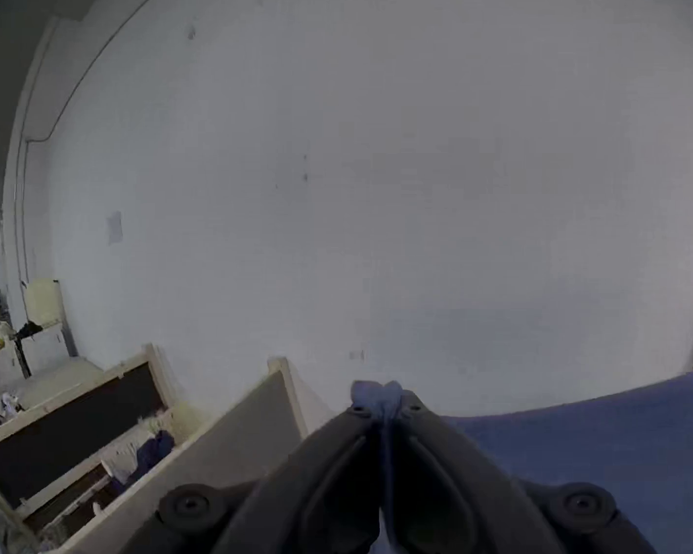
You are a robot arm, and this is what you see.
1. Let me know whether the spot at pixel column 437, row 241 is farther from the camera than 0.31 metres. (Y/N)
Y
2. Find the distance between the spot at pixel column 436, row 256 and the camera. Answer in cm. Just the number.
68.1
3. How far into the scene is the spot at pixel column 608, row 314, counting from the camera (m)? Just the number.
0.528
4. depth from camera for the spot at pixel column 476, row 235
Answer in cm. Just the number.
63.4
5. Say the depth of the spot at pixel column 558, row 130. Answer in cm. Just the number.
49.3
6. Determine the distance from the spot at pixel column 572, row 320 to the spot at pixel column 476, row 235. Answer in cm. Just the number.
36.6
